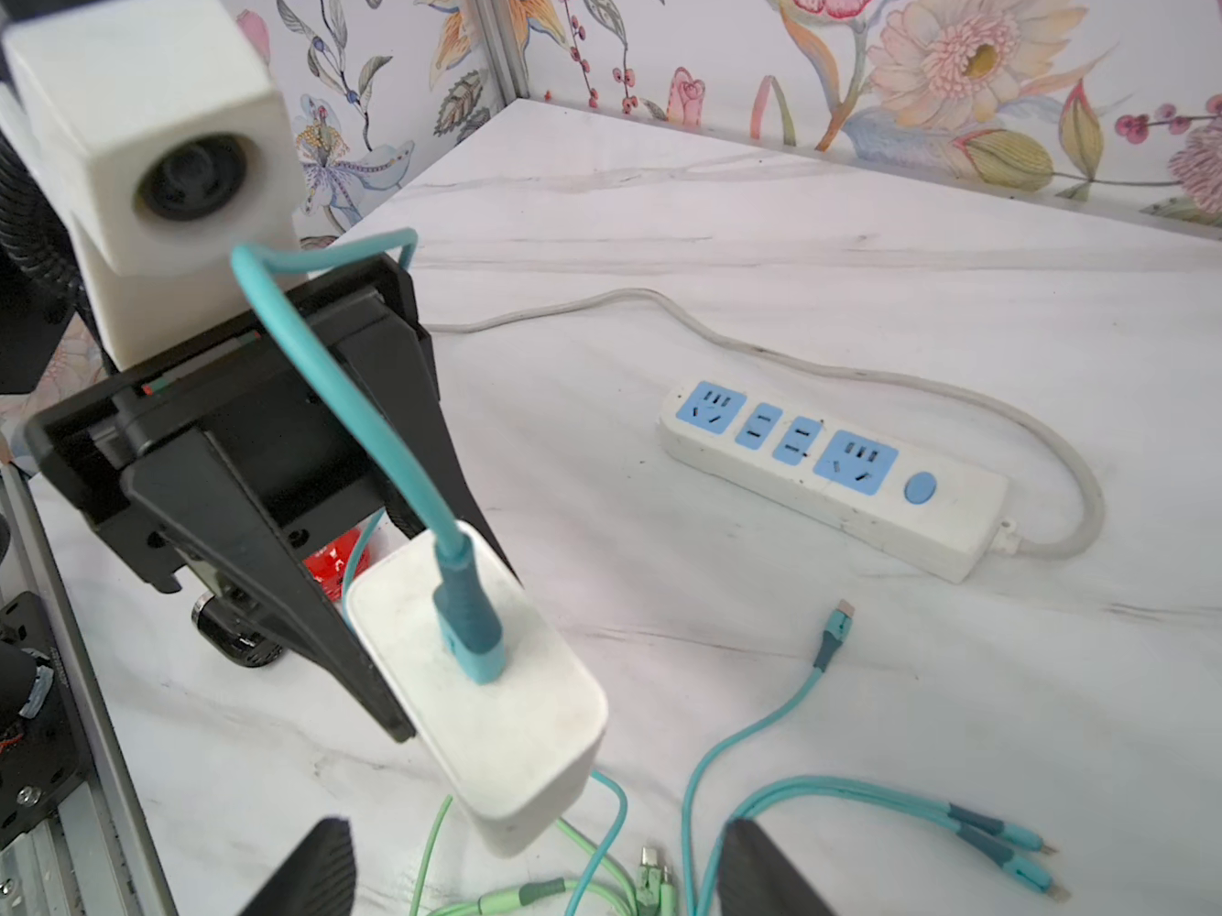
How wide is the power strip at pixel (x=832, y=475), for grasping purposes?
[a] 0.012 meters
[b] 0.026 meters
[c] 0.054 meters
c

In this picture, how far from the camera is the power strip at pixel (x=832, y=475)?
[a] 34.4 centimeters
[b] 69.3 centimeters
a

